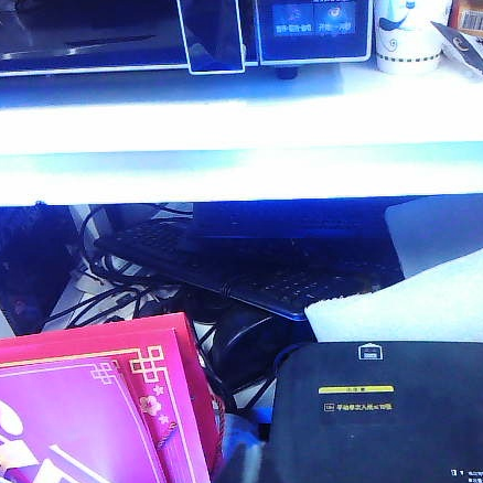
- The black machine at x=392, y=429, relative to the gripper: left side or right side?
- right
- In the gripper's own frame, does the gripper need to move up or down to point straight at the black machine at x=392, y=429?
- down
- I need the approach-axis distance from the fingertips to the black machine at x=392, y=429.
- 21.0 cm
